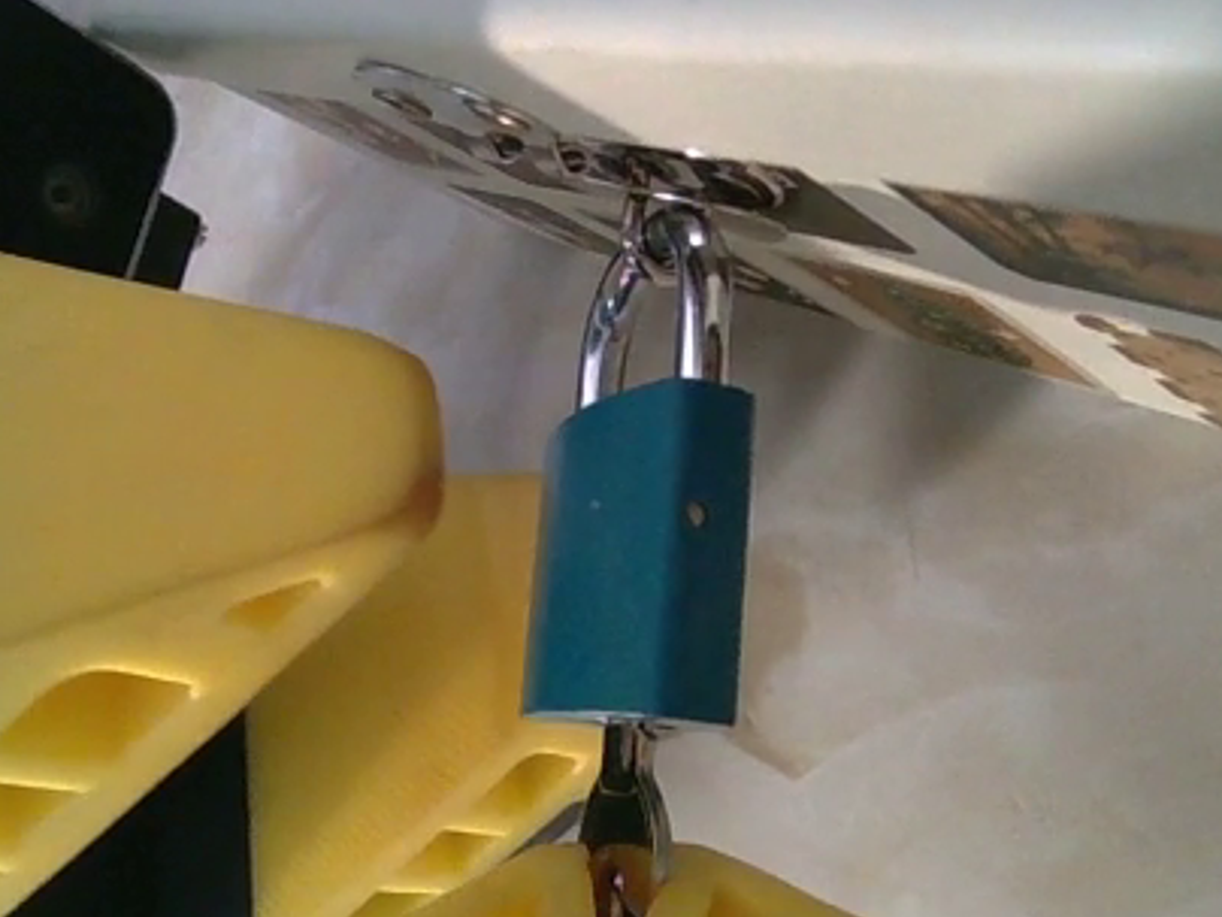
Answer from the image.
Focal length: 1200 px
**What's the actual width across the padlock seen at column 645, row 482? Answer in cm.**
1.6 cm

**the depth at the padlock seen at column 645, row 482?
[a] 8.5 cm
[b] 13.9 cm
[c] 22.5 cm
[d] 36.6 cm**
a

